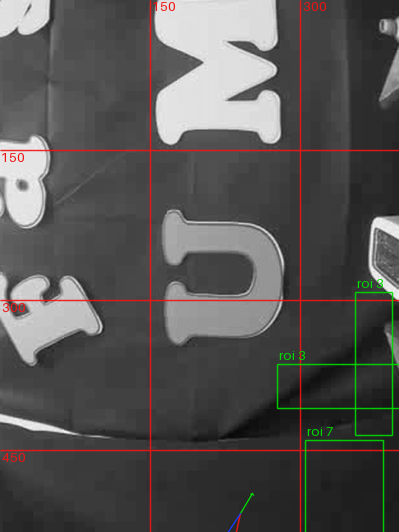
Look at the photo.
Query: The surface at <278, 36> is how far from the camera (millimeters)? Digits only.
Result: 741
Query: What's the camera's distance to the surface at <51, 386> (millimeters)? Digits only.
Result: 1066
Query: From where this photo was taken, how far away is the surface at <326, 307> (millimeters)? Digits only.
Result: 866
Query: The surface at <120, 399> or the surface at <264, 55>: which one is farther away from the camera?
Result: surface at <120, 399>
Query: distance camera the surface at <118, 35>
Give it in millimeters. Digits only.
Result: 821
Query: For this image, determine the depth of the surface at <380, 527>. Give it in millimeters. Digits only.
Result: 661
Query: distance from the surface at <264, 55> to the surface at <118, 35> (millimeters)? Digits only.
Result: 388
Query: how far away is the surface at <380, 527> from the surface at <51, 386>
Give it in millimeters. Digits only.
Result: 997
